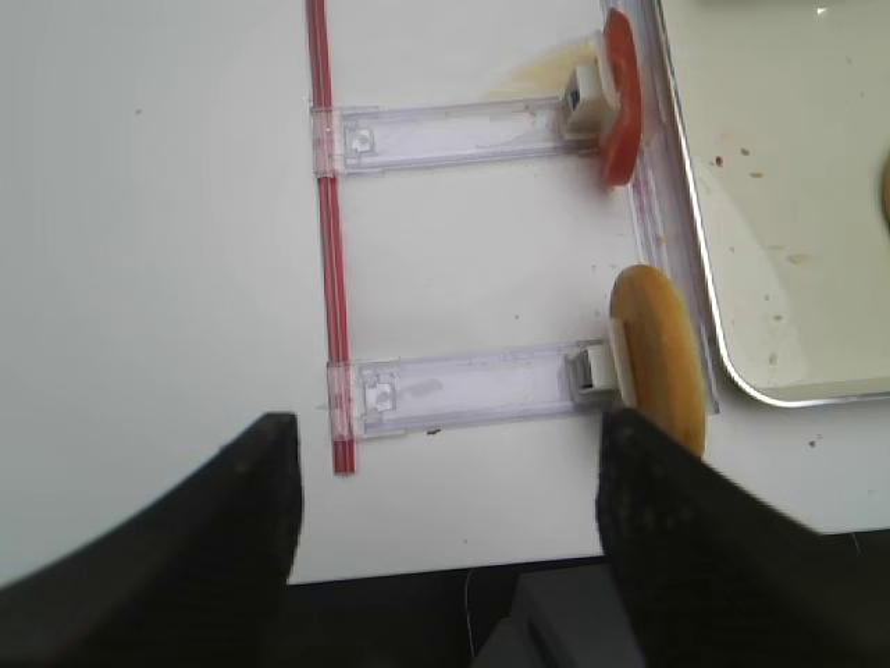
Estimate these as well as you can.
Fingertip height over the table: 21.7 cm
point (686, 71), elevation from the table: 0.0 cm
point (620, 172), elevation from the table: 3.7 cm
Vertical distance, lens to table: 34.1 cm
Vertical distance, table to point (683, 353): 9.3 cm
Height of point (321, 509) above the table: 0.0 cm
